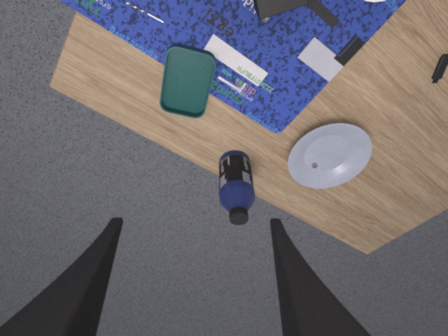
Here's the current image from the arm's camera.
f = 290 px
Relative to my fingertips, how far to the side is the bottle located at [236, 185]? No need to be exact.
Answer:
3 centimeters right
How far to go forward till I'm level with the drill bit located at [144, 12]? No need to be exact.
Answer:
~35 centimeters
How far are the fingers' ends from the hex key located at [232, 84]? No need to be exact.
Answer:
~36 centimeters
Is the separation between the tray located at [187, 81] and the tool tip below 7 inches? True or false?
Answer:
false
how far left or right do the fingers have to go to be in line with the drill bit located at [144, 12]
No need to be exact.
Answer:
9 centimeters left
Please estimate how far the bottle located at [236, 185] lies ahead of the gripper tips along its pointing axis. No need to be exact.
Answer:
~25 centimeters
